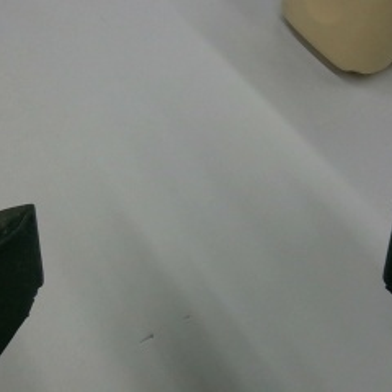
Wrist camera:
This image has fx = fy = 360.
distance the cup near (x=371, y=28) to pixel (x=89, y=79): 15.7 cm
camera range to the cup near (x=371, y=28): 18.1 cm
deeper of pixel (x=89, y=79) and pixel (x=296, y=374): pixel (x=89, y=79)
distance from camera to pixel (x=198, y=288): 16.0 cm
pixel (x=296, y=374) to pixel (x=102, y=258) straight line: 9.7 cm
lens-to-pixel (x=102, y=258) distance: 16.5 cm
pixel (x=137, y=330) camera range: 15.2 cm
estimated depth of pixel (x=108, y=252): 16.6 cm
